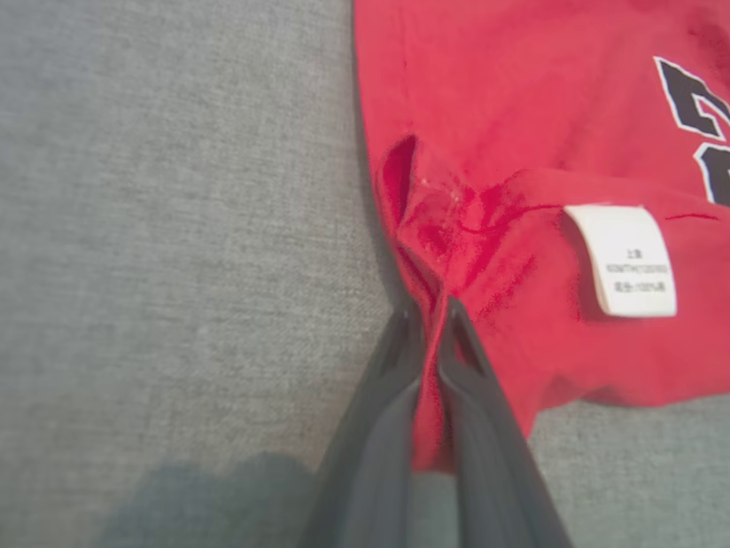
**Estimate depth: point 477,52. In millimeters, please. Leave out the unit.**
150

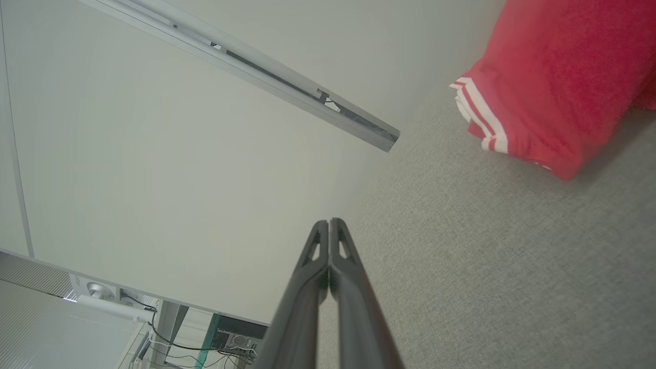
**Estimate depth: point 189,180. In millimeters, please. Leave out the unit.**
763

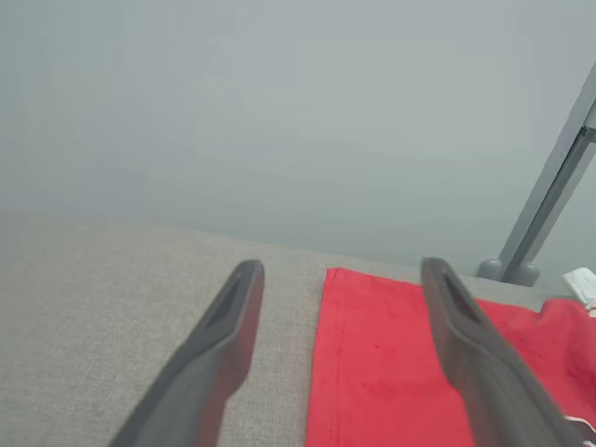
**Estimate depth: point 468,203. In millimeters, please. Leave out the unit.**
614

